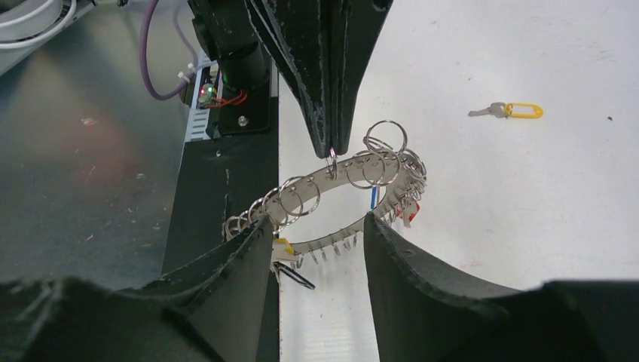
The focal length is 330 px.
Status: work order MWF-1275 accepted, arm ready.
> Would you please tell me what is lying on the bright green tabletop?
The tabletop is white, not green; a key lies on it.
> Please tell me the depth of the yellow key at 507,111 as seen from the camera.
around 422 millimetres
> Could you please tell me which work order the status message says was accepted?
The accepted work order is MWF-1275.
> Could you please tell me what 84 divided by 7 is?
It is 12.
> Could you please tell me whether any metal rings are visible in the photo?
Yes, several metal rings are visible.
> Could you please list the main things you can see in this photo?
Black grippers, metal strip with rings, keys, cables, white table
> Should the TCP slide left or right to align with the yellow key at 507,111?
right
